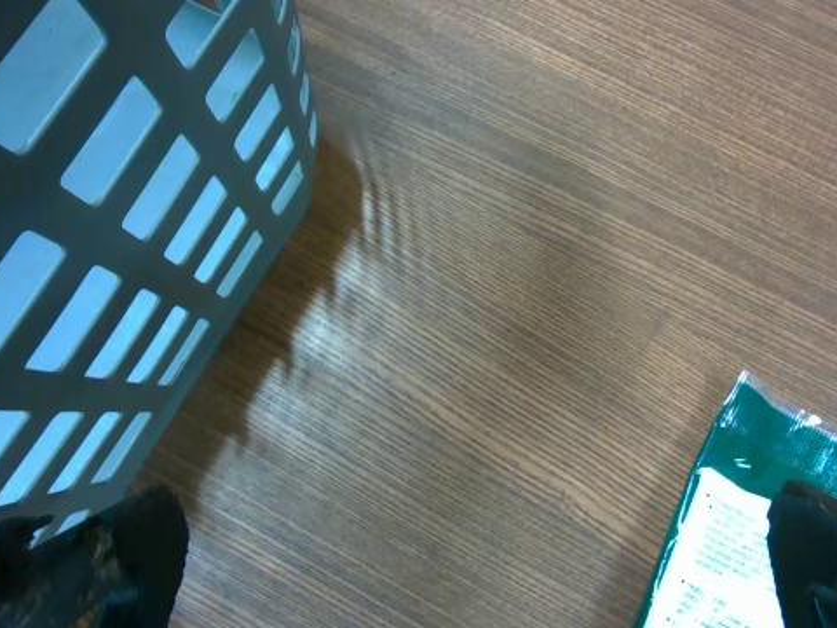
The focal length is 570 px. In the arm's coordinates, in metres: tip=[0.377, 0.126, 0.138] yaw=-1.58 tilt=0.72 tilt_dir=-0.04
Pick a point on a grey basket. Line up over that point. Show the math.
Grey basket: at (121, 119)
Where the gripper would land: (468, 486)
Offset right in the picture ≈ -0.079 m
Offset up in the picture ≈ 0.080 m
Picture right, in the arm's axes = (cos(yaw), sin(yaw)) = (cos(-1.58), sin(-1.58)) = (-0.009, -1.000)
Picture up, in the arm's axes = (-sin(yaw), cos(yaw)) = (1.000, -0.009)
Move = offset right * picture right + offset up * picture up = -0.079 * (-0.009, -1.000) + 0.080 * (1.000, -0.009) = (0.081, 0.078) m
Target = tip + move = (0.377, 0.126) + (0.081, 0.078) = (0.458, 0.204) m
Length of the move = sqrt(0.081^2 + 0.078^2) = 0.112 m
Lined up to begin with (within 0.02 m)? 0.112 >= 0.02, so no
